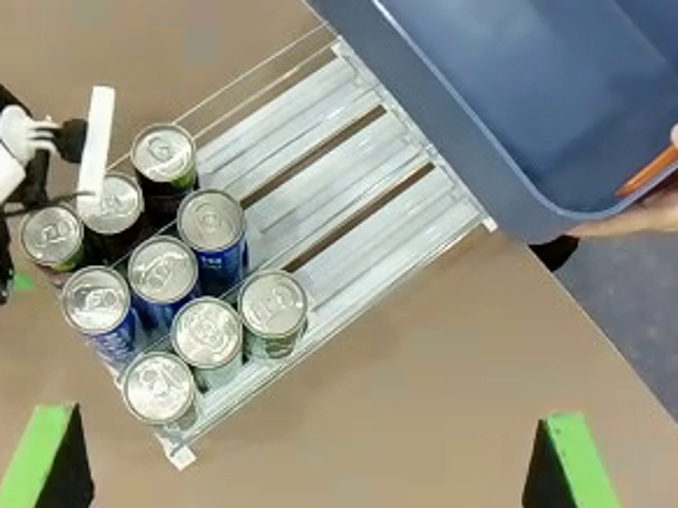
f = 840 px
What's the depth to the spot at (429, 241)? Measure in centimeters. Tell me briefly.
The camera is 78.3 centimetres from the spot at (429, 241).
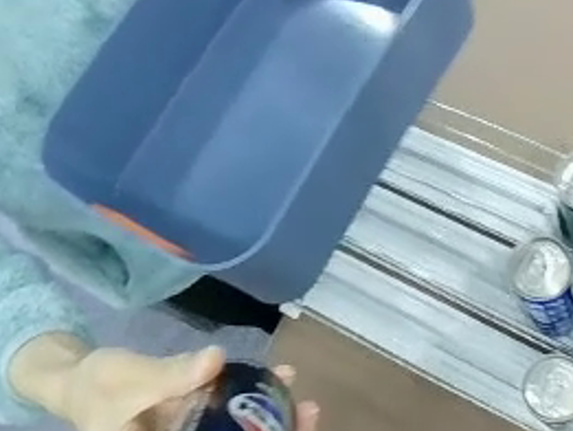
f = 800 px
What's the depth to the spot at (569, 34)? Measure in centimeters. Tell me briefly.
The camera is 78.1 centimetres from the spot at (569, 34).
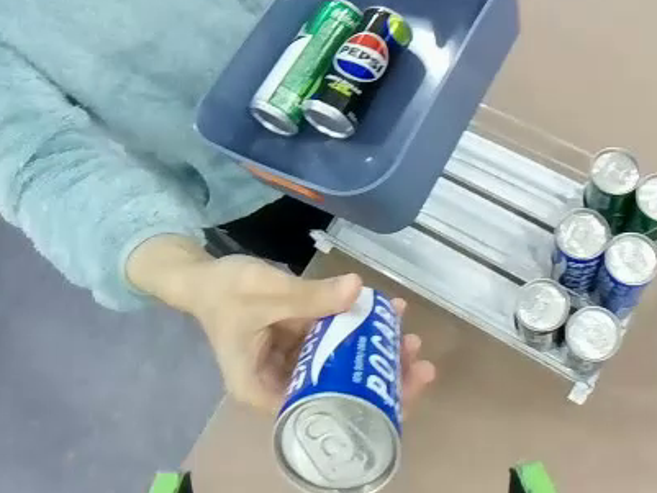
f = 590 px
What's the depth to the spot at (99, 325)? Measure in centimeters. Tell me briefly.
The camera is 195.1 centimetres from the spot at (99, 325).
